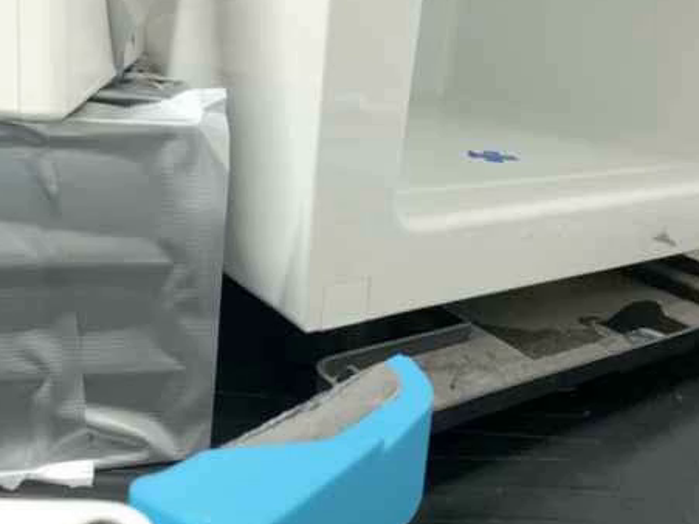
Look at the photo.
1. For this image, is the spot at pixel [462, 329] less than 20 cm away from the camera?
Nope.
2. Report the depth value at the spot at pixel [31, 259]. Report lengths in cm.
~18.3 cm.
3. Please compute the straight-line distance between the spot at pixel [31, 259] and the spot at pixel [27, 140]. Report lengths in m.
~0.033 m.
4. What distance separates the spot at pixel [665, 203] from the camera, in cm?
~32.2 cm.
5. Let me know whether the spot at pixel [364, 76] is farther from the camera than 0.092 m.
Yep.
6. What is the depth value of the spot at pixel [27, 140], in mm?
~172 mm.
